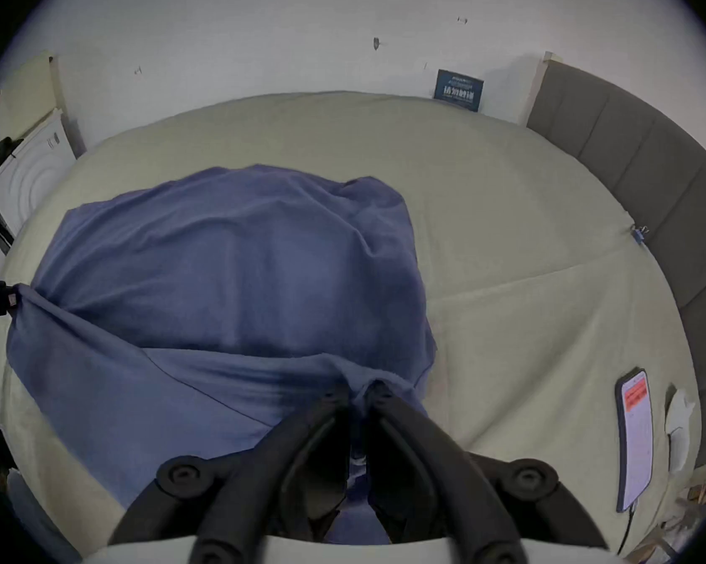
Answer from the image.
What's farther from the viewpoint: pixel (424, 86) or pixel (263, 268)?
Pixel (424, 86).
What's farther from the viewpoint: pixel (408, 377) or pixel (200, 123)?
Pixel (200, 123).
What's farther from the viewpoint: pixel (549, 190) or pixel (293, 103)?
Pixel (293, 103).
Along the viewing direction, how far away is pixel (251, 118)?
41.2 centimetres.
